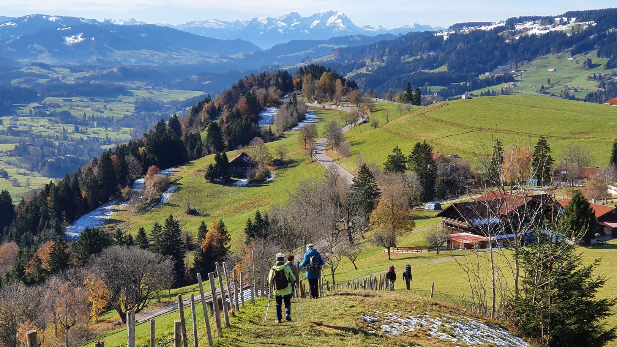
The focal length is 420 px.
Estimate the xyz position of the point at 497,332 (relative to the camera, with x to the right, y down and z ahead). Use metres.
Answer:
(8.10, 6.82, 18.18)

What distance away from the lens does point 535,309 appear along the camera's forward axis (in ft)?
60.4

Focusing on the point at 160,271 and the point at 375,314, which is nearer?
the point at 375,314

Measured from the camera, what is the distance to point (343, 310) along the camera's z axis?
54.9 feet

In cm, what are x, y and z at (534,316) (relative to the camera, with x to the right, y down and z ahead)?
(985, 625, 1849)

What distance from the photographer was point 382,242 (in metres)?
53.9

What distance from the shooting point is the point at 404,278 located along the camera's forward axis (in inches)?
1136

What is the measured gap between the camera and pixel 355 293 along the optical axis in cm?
2025

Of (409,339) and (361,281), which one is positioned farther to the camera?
(361,281)

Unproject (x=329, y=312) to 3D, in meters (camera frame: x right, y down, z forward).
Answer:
(0.83, 5.47, 16.58)

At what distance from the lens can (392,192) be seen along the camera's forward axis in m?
65.5

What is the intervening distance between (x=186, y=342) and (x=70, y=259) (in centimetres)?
7051

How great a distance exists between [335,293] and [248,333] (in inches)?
290

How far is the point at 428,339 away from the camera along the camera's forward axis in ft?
50.9

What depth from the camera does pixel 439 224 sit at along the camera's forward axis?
6650 cm

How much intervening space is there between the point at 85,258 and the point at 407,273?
195ft

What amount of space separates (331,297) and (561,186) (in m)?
73.4

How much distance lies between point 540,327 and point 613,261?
29396mm

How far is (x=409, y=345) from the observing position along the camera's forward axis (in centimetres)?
1460

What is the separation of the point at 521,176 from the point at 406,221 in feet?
141

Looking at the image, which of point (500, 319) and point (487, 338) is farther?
point (500, 319)

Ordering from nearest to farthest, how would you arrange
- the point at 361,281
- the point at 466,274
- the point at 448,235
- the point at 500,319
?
the point at 500,319
the point at 361,281
the point at 466,274
the point at 448,235

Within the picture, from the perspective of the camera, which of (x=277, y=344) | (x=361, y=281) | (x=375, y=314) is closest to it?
(x=277, y=344)
